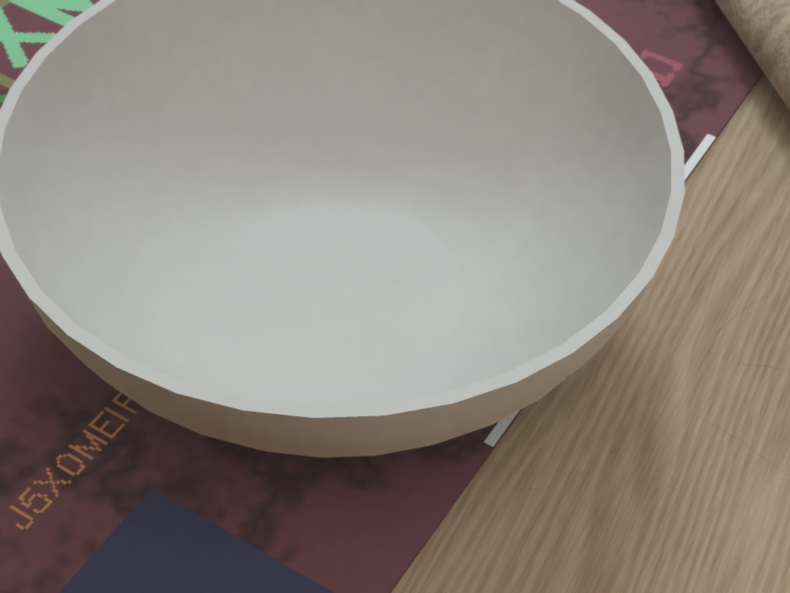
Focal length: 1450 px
<question>is the camera less than 10 inches away from point x=496, y=143</question>
<answer>no</answer>
<question>Work out how far the bowl @ x=336, y=208 is from the camera's viewpoint. I need it in inches. Tell me briefly.</question>
<answer>Measured from the camera, the bowl @ x=336, y=208 is 15.6 inches away.</answer>
<question>what depth is point x=140, y=20 at
I need it in inches. Tell me briefly.</question>
<answer>The distance between the lens and point x=140, y=20 is 15.0 inches.</answer>
<question>How far does point x=0, y=97 lie from the point of view of this shot, in inches? Tell me briefly.</question>
<answer>Looking through the camera, point x=0, y=97 is about 17.0 inches away.</answer>
<question>Quick check: how far is point x=140, y=20 from the bowl @ x=336, y=208, in inches? Tell me briefly.</question>
<answer>The real-world distance between point x=140, y=20 and the bowl @ x=336, y=208 is approximately 2.8 inches.</answer>
<question>the depth at point x=147, y=331, in inches? Tell me briefly.</question>
<answer>The estimated depth of point x=147, y=331 from the camera is 14.1 inches.</answer>
<question>What's the z-distance of point x=307, y=190 from the camera, in inches? Tell me briefly.</question>
<answer>In this image, the depth of point x=307, y=190 is roughly 15.8 inches.</answer>
<question>How far does the camera sit from point x=35, y=77, in inches? Tell me briefly.</question>
<answer>The range from the camera to point x=35, y=77 is 13.9 inches.</answer>
